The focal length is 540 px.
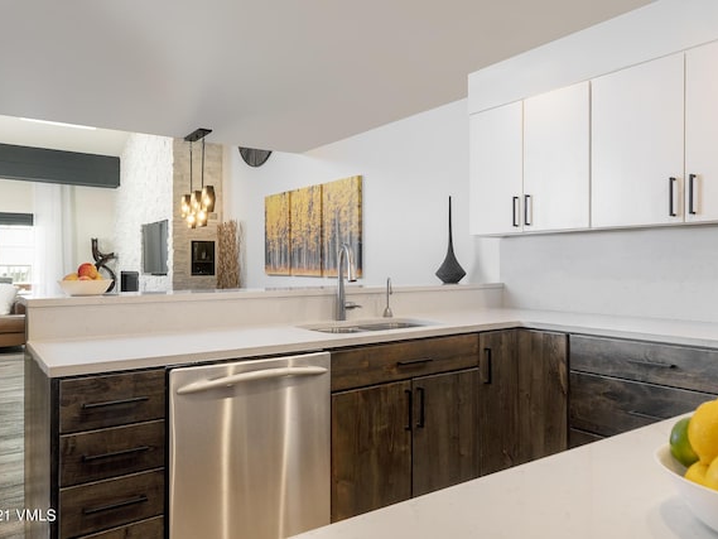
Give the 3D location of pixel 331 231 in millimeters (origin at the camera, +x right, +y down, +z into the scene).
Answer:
(-269, -368, 5217)

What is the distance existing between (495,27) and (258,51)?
131cm

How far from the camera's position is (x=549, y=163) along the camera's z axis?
108 inches

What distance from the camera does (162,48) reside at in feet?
9.86

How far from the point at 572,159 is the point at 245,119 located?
2.73m

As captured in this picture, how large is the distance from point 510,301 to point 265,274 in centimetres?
384

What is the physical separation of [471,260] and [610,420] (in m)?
1.66

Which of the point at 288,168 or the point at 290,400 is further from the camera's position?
the point at 288,168

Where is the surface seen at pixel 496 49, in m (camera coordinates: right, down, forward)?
(0.77, -1.23, 2.98)

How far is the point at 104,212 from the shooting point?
1032 cm

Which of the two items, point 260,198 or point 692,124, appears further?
point 260,198

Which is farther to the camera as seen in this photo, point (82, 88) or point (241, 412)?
point (82, 88)

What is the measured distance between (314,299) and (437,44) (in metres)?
1.55

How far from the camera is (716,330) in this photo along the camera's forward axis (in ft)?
7.05

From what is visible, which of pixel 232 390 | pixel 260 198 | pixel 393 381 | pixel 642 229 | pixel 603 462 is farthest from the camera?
pixel 260 198

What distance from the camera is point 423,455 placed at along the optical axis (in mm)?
2216

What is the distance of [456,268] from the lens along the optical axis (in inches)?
137

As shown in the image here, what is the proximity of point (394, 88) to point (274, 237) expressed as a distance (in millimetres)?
3050

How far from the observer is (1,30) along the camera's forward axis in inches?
110

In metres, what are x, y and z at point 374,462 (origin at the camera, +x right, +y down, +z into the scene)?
(0.06, 0.75, 2.07)

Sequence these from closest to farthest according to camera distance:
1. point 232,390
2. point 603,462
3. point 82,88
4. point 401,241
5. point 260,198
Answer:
point 603,462
point 232,390
point 82,88
point 401,241
point 260,198

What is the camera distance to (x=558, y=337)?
2.38 metres

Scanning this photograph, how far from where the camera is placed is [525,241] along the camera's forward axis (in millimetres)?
3254
